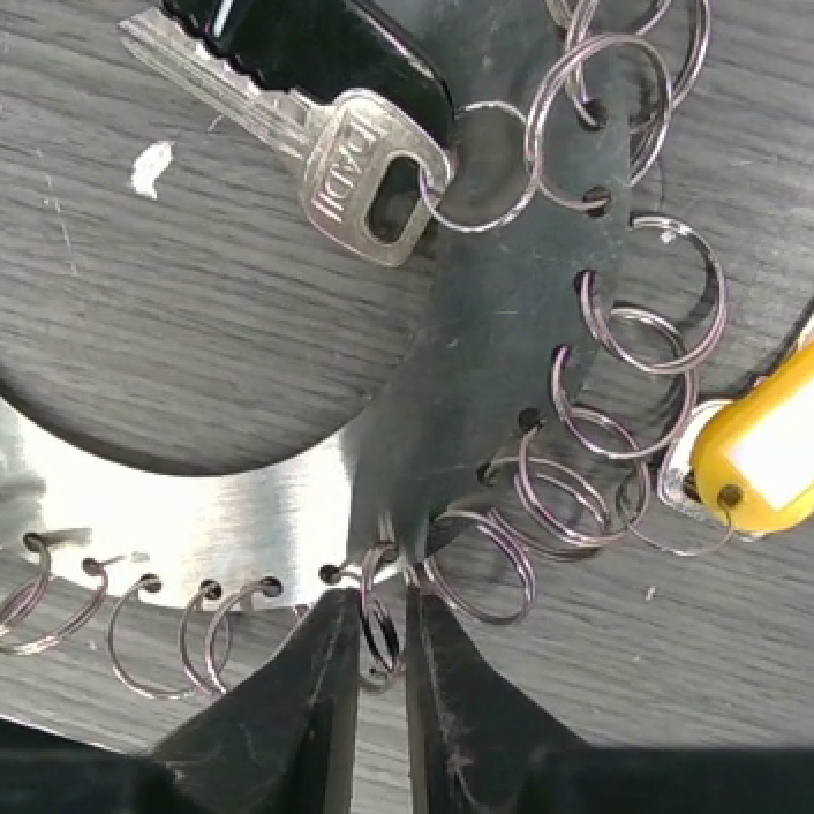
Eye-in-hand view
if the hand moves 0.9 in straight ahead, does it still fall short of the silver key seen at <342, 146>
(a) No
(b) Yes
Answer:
(b) Yes
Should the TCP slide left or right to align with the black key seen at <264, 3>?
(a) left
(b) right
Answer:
(a) left
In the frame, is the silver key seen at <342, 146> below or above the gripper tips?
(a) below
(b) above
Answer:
(b) above
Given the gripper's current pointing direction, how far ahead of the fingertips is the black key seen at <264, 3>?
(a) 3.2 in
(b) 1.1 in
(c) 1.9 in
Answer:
(c) 1.9 in
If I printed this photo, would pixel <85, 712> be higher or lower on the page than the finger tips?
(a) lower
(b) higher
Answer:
(a) lower
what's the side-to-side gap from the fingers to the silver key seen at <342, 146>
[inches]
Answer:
0.2 in to the left
